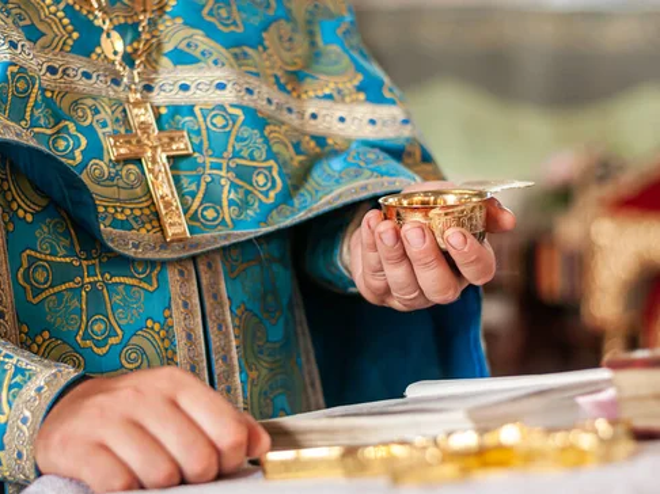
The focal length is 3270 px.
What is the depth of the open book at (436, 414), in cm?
214.6
